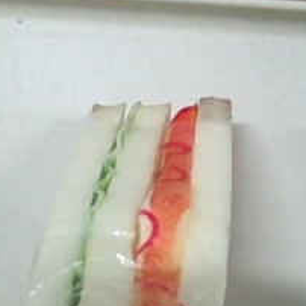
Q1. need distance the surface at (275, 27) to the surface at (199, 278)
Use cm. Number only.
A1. 11.6

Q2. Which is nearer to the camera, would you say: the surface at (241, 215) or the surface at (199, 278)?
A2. surface at (199, 278)

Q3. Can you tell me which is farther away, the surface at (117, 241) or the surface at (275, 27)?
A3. surface at (275, 27)

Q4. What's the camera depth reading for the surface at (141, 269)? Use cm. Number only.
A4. 14.5

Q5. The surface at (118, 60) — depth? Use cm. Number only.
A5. 23.0

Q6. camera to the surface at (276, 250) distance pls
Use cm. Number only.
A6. 21.9

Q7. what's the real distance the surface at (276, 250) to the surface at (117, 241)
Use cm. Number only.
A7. 9.0

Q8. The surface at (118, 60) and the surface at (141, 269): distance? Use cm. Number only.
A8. 10.6

